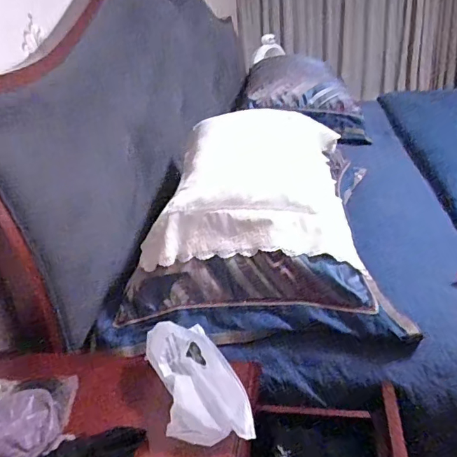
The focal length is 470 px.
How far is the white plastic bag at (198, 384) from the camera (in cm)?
64.9
